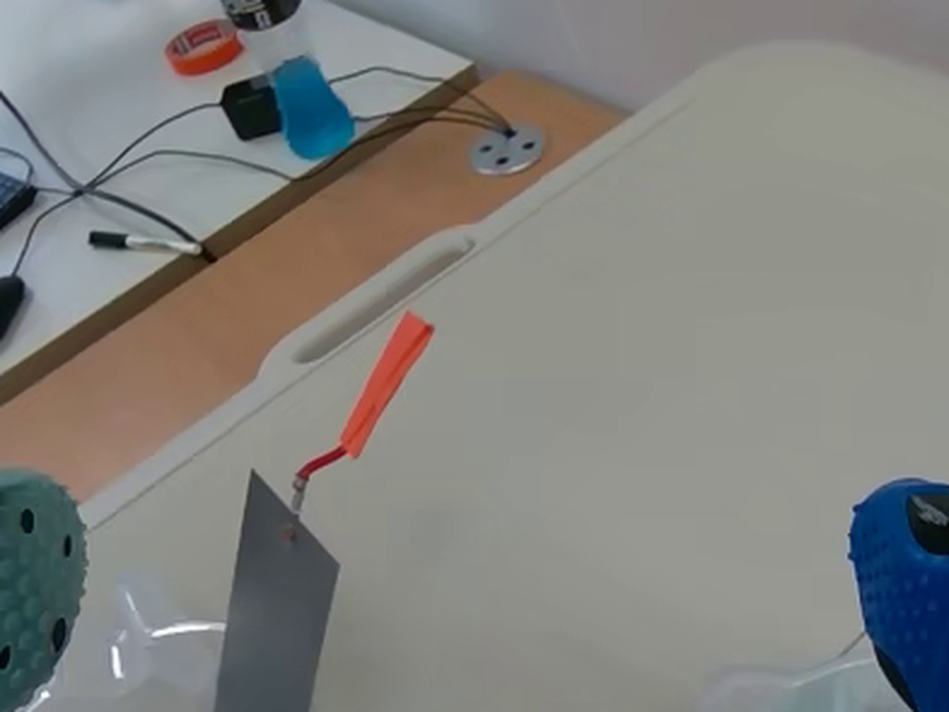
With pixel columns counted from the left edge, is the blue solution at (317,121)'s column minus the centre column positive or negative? negative
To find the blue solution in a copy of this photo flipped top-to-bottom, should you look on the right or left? left
